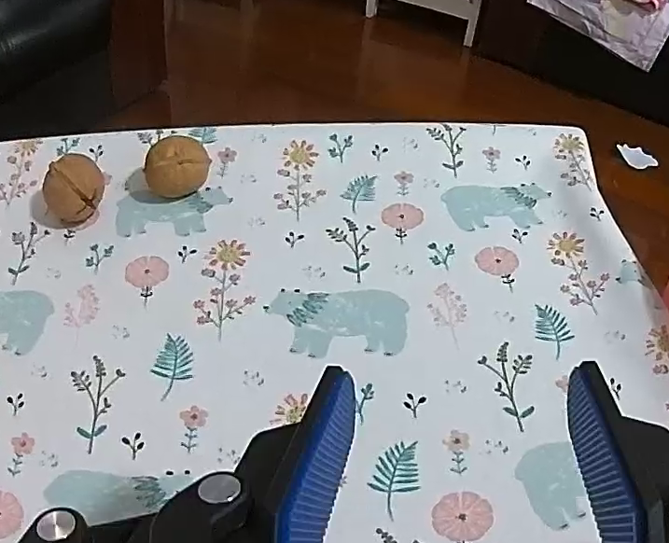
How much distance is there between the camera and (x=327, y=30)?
66.40 inches

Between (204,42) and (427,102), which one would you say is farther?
(204,42)

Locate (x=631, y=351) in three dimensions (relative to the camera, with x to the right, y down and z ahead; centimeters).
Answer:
(13.8, 4.0, 24.5)

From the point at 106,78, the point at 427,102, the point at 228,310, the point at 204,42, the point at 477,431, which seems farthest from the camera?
the point at 204,42

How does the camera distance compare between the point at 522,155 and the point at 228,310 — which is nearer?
the point at 228,310

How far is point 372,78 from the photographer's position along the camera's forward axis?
4.827ft

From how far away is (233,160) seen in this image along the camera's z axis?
33.4cm

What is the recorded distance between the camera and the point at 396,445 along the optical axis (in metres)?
0.219

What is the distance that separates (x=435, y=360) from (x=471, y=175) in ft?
0.450

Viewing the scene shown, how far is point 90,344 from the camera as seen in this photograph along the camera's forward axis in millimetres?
245

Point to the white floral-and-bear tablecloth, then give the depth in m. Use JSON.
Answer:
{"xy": [188, 313], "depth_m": 0.261}

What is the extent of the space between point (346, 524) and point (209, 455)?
0.058 m

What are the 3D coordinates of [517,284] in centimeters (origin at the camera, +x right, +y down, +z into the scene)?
(9.2, 0.7, 28.0)

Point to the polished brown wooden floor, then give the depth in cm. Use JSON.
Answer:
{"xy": [320, 69], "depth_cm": 149.8}

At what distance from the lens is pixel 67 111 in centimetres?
110.4

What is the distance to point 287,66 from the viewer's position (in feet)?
4.930

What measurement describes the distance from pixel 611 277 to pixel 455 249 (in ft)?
0.277

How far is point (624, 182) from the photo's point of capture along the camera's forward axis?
116.3cm
